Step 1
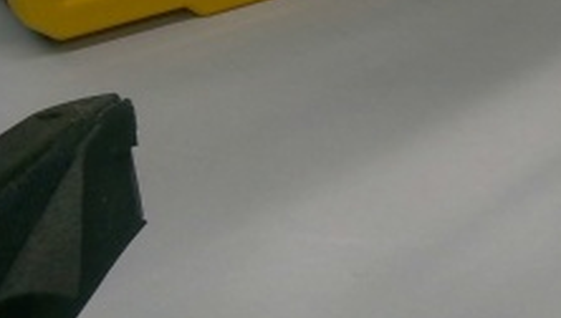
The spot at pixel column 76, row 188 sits 80 millimetres from the camera.
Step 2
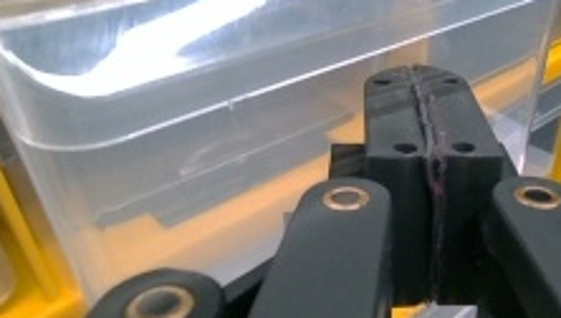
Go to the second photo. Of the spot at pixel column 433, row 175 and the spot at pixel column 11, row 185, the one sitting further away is the spot at pixel column 11, row 185.
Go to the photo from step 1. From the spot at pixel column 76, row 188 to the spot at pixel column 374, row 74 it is 187 millimetres.
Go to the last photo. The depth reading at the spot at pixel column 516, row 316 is 76 millimetres.
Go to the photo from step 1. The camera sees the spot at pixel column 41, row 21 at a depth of 248 millimetres.
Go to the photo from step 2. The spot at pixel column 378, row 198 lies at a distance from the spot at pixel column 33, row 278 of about 97 millimetres.
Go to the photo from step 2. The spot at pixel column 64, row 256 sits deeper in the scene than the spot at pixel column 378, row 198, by 54 millimetres.
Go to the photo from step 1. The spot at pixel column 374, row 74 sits 248 millimetres from the camera.
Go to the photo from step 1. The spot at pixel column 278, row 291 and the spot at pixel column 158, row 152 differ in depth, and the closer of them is the spot at pixel column 278, row 291.
